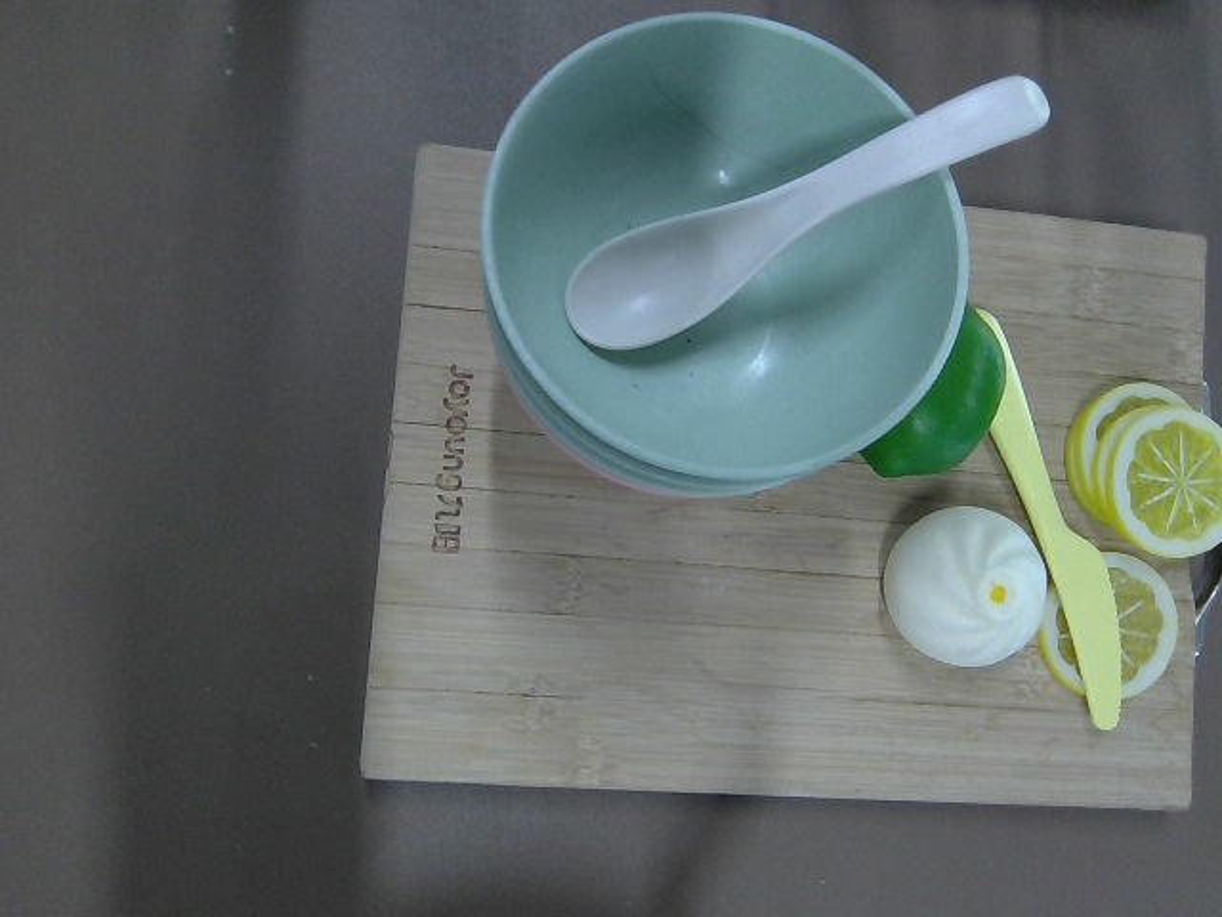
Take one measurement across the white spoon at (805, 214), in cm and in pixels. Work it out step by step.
Actual span: about 15.0 cm
Endpoints: (569, 319), (1048, 107)
Apparent span = sqrt((1048 - 569)^2 + (319 - 107)^2) = 524 px
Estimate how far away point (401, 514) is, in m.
0.333
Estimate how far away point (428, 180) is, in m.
0.342
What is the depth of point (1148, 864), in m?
0.362
